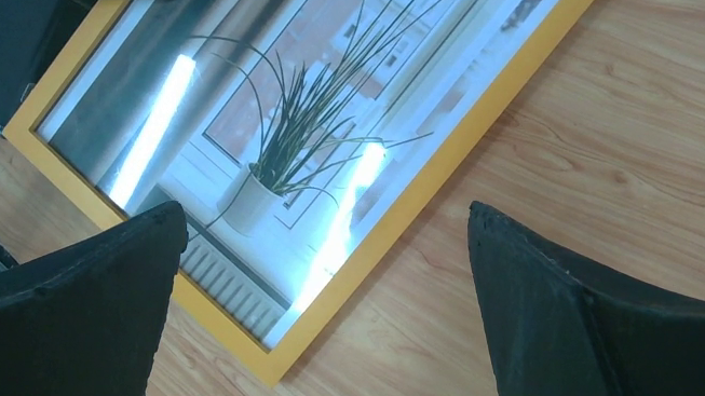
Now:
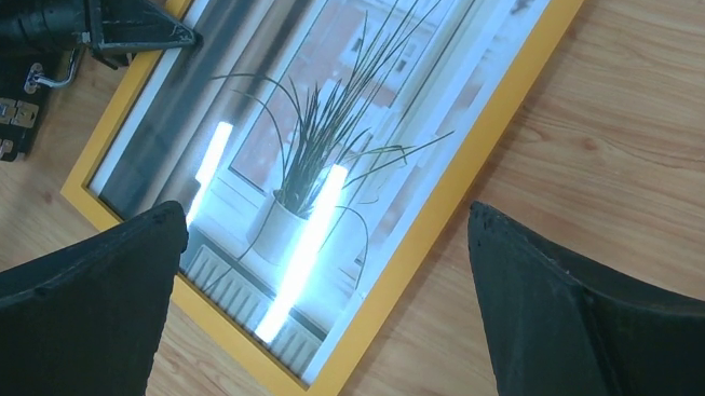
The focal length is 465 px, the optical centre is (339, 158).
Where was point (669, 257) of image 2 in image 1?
[693, 292]
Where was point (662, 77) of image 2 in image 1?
[694, 118]
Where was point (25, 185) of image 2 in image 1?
hidden
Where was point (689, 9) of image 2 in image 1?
out of view
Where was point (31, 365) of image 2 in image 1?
on the gripper
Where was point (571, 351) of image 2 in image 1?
on the gripper
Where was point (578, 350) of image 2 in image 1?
on the gripper
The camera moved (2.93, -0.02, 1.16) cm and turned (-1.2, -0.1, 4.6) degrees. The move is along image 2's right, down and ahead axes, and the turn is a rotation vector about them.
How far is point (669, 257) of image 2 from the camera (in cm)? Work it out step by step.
Same point in image 1: (693, 292)
Lens distortion: small
Corrected for the turn = (693, 292) rotated by (1.2, 0.1, -4.6) degrees = (702, 253)
Disparity in x = 702 - 669 = 33 px
Pixels from centre = 702 - 339 = 363 px
Depth = (focal length * move right - pixels from centre * move ahead) / disparity = (465 * 2.93 - 363 * 1.16) / 33 = (1362.45 - 421.08) / 33 = 941.37 / 33 = 28.5 cm
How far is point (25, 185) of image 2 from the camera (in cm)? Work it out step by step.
Same point in image 1: hidden, so can't triangulate
Depth: about 55.1 cm
